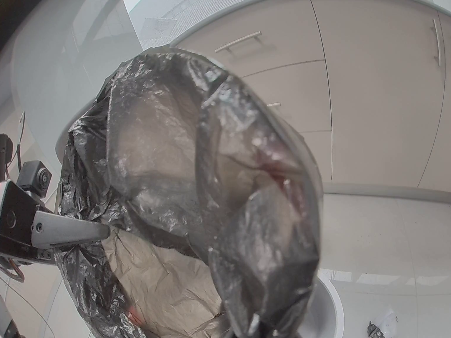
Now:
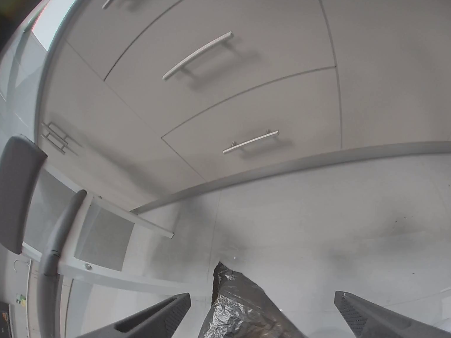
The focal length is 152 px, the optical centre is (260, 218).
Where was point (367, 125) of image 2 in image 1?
[349, 169]
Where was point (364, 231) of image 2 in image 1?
[335, 238]
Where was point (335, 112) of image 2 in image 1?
[328, 158]
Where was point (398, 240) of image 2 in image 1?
[360, 249]
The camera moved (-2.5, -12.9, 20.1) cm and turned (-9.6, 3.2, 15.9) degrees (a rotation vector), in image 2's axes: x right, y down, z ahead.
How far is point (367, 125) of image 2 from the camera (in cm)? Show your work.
In image 1: (349, 169)
Lens distortion: too large to triangulate
Depth by eye ≈ 28.6 cm
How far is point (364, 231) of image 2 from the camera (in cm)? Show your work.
In image 1: (335, 238)
Lens distortion: too large to triangulate
Depth by eye ≈ 36.6 cm
